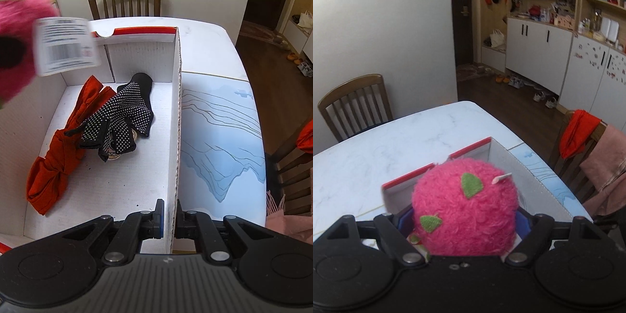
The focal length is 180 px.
Need the farther of the crumpled red cloth at (56, 156) and the point at (183, 28) from the camera.
point at (183, 28)

So how far away from us is the point at (173, 80) in this picture, in mm?
240

Work out whether the point at (159, 271) or the point at (141, 79) is the more distant one.
point at (141, 79)

